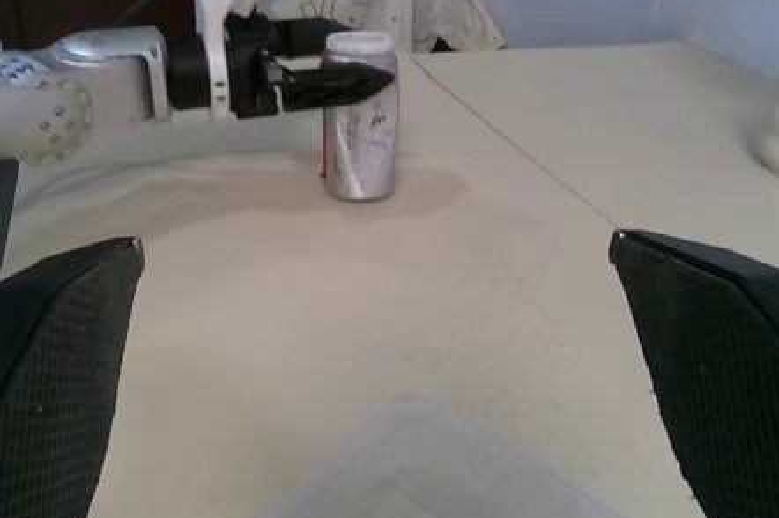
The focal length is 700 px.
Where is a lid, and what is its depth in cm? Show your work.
Pixel: (363, 43)
Opposite edges: (326, 44), (393, 44)
Span in pixels = 393 - 326 = 67 px
Real span ≈ 4.3 cm
Distance = focal length × real span / span in pixels = 700 × 4.3 / 67 = 44.9 cm
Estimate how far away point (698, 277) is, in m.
0.082
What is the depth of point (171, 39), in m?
0.426
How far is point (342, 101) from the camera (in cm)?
43.4
